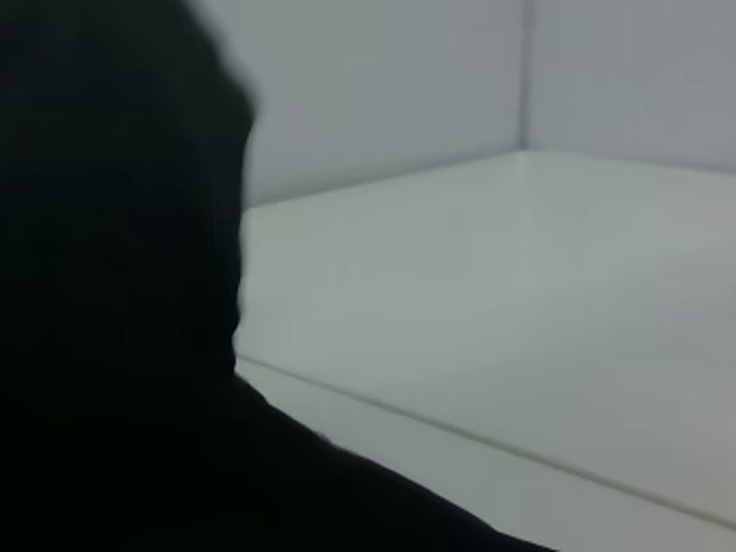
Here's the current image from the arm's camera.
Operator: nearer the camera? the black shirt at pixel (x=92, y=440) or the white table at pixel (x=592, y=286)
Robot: black shirt
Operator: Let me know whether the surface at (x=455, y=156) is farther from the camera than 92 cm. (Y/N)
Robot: Y
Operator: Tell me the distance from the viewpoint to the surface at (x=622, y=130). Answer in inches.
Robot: 46.2
